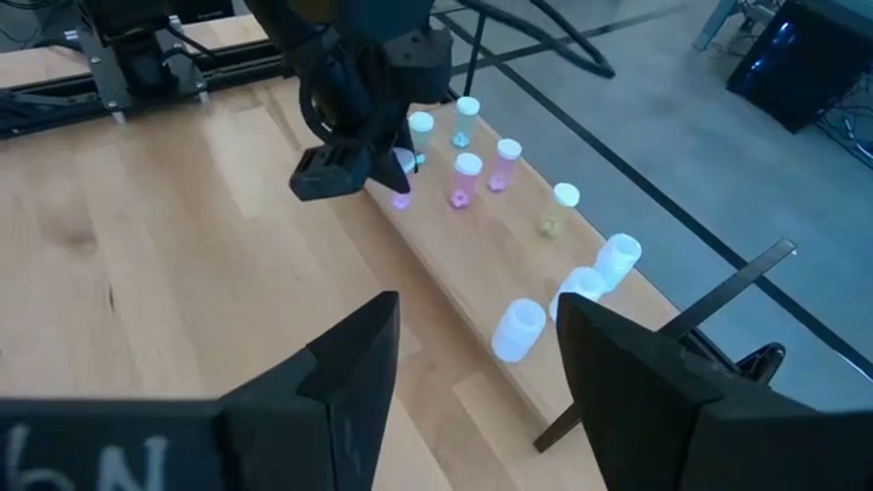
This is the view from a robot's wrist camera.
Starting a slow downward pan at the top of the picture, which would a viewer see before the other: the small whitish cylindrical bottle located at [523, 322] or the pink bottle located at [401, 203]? the pink bottle
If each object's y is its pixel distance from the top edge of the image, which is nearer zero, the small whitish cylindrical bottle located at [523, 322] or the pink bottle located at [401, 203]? the pink bottle
